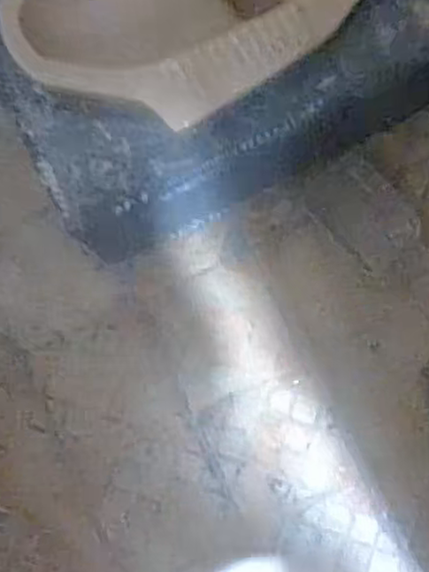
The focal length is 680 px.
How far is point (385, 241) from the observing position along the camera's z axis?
1.077 meters

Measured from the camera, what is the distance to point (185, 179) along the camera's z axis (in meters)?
0.928

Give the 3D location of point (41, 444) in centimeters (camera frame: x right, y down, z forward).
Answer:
(-27.5, 25.3, 109.0)

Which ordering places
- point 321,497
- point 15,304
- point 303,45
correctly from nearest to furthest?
point 303,45 < point 321,497 < point 15,304

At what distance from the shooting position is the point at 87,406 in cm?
109.1

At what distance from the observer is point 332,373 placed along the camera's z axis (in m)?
1.068

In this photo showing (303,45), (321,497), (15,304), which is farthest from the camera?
(15,304)

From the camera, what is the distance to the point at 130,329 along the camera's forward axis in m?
1.105

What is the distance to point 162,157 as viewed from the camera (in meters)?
0.912

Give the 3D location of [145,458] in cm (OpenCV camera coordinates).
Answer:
(-10.8, 27.3, 106.8)

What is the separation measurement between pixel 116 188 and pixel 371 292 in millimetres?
435

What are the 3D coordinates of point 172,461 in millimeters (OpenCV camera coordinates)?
(-66, 279, 1065)

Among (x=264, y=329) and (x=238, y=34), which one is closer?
(x=238, y=34)

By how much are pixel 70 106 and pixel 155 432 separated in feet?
1.647

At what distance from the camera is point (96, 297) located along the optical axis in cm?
112.0

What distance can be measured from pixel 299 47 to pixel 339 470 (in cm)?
62.2

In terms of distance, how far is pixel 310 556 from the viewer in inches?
40.15

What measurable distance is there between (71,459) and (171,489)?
167 millimetres

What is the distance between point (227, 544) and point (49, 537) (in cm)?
28.0

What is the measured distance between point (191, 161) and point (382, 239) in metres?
0.351

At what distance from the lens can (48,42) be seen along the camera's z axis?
96.4 cm
